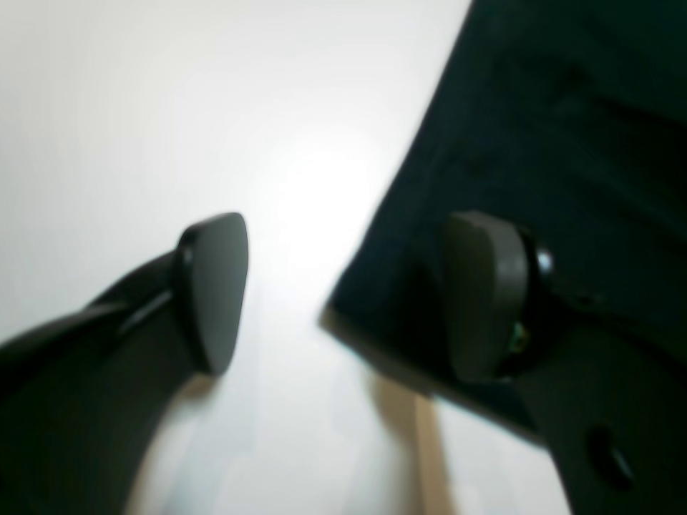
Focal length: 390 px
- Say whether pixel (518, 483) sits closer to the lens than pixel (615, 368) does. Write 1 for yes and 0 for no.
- 0
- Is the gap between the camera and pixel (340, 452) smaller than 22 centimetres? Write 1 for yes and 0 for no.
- 1
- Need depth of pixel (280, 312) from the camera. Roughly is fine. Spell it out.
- fourteen centimetres
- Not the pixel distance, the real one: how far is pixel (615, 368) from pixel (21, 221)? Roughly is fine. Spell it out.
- sixteen centimetres
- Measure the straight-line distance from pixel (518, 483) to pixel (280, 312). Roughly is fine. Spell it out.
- eleven centimetres
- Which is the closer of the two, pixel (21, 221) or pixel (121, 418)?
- pixel (121, 418)
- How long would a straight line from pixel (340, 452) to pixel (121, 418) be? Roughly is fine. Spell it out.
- eight centimetres
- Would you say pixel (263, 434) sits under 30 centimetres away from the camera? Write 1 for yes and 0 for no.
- 1
